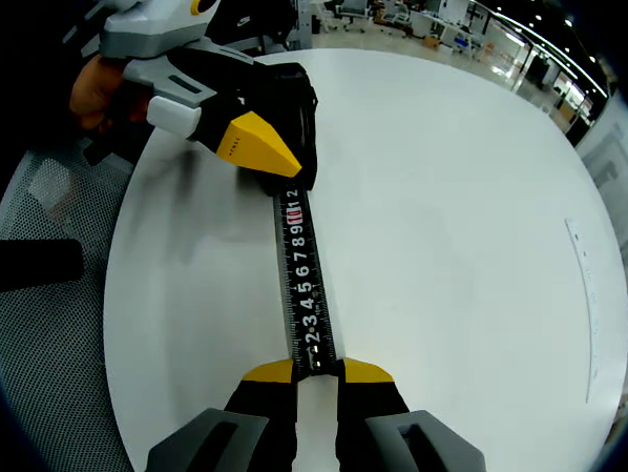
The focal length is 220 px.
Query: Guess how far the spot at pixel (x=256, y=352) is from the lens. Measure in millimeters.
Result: 124 millimeters
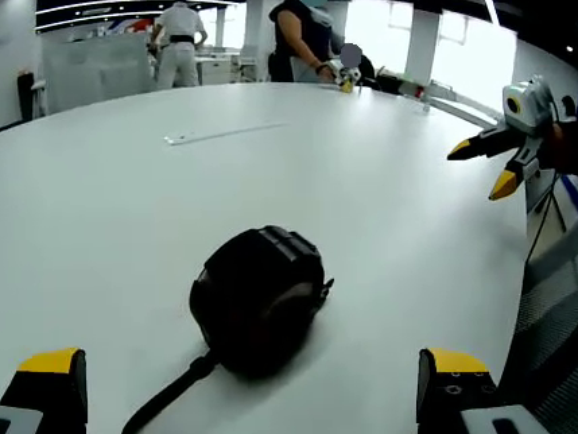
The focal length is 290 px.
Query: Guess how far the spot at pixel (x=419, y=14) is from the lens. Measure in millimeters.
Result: 4132 millimeters
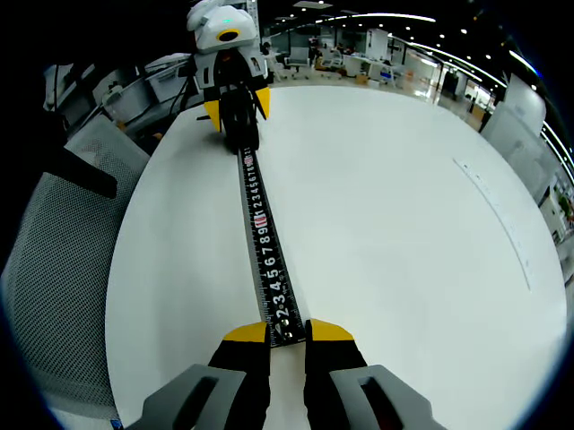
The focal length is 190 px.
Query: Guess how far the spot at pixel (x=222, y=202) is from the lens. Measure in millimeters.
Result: 195 millimeters
